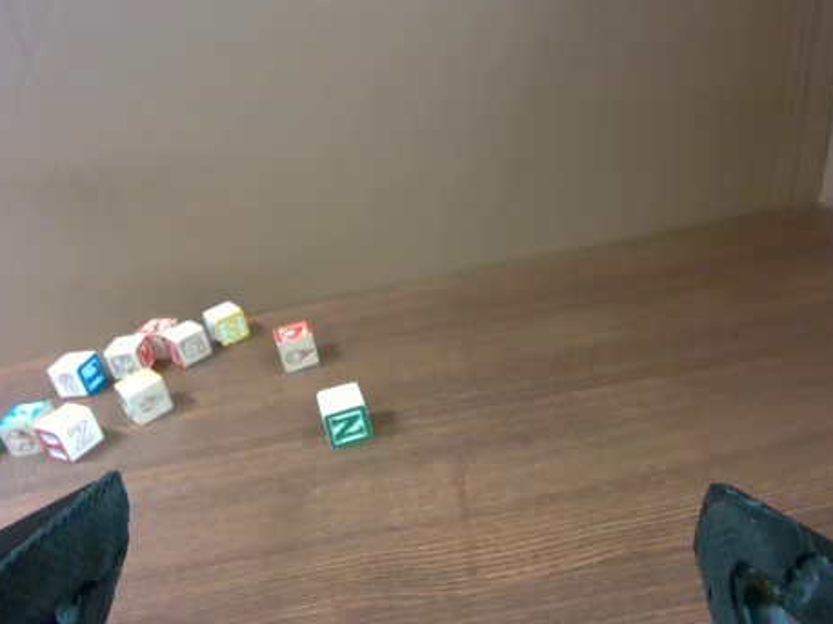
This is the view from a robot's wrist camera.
How far ahead of the fingertips, along the approach axis, is the green-faced cube located at (339,399)? (in inches) Round it.
11 inches
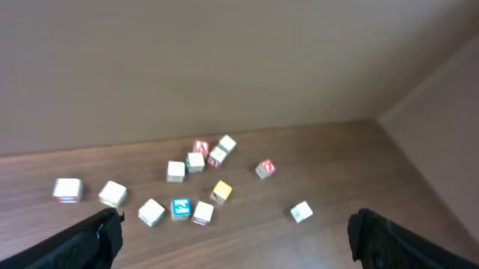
How far ahead of the fingertips, along the approach axis, is the yellow cube located at (221,190)? (in inches) Round it.
12 inches
